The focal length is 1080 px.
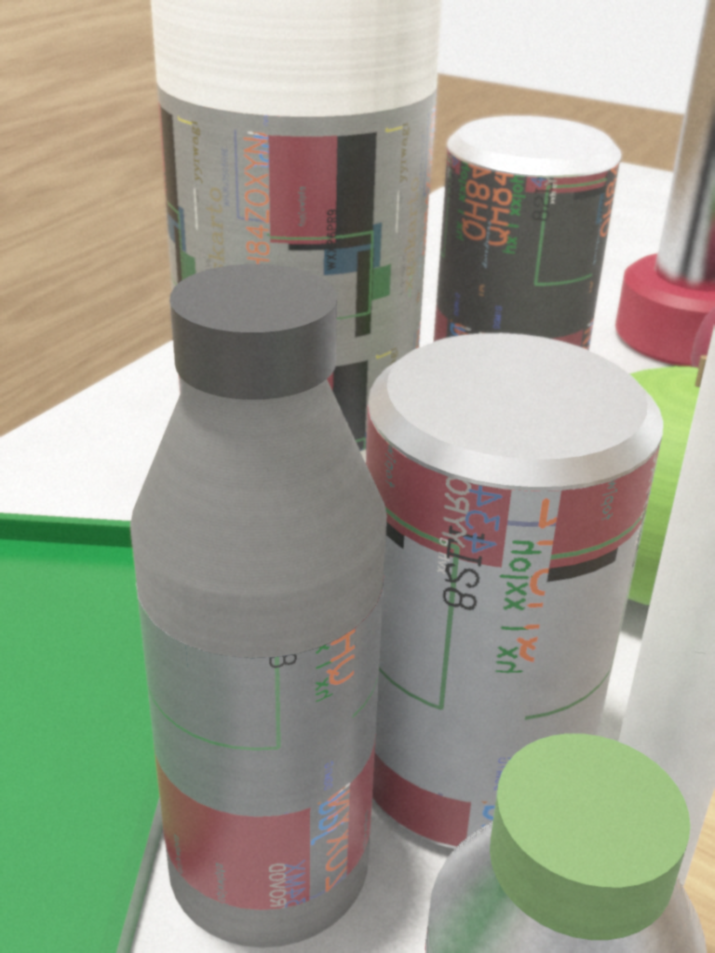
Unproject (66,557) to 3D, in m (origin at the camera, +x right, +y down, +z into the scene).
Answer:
(-0.102, 0.028, 0.378)

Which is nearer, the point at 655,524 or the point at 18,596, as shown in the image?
the point at 655,524

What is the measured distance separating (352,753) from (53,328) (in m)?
0.64

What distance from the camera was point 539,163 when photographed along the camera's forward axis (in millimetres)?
386

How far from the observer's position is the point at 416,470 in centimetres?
22.5

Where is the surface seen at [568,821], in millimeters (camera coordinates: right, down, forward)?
(33, 53, 167)

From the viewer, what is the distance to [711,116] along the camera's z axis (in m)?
0.47

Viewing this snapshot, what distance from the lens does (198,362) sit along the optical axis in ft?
0.61

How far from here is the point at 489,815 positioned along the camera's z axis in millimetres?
271

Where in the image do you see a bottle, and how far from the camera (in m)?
(261, 611), 0.201 m

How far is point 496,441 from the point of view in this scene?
0.730ft

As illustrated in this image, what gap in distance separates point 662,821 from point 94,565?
0.25 m

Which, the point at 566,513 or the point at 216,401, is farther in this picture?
the point at 566,513

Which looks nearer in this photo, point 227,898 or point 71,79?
point 227,898

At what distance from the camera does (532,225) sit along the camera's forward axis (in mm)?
395

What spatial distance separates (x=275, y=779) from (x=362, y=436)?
0.538ft

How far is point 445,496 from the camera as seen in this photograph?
223mm

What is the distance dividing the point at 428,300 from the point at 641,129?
407.9cm
